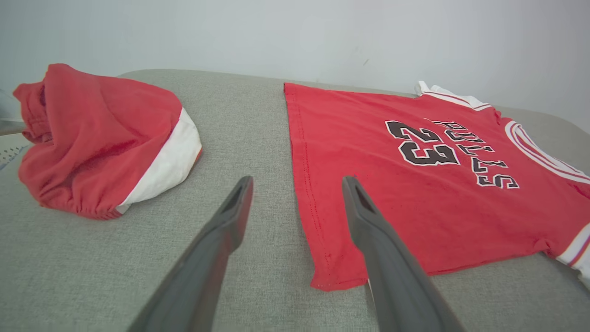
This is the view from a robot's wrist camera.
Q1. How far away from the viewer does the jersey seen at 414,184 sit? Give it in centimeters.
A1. 24.3 cm

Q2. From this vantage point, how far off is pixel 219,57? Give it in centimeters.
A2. 54.8 cm

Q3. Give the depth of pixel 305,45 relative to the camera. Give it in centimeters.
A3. 53.7 cm

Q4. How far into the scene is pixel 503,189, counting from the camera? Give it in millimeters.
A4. 253 mm

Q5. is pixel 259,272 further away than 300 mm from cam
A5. No

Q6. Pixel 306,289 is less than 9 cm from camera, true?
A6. No

